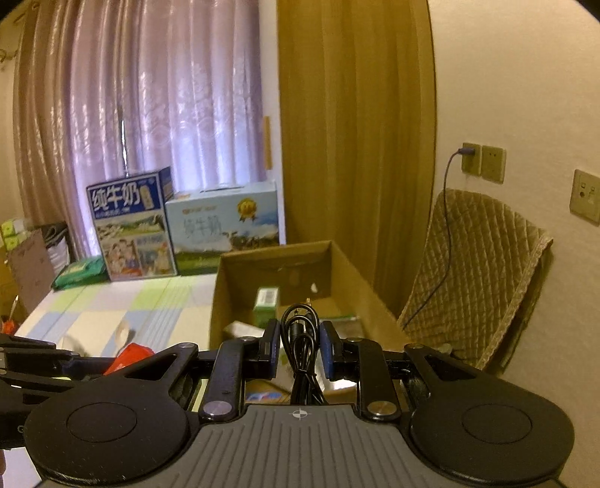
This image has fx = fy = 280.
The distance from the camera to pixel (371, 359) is 3.2 in.
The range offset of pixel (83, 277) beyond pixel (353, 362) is 21.5 in.
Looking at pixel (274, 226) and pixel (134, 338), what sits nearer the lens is pixel (134, 338).
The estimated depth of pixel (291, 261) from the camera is 20.9 in.
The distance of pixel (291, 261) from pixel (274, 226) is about 6.7 in.
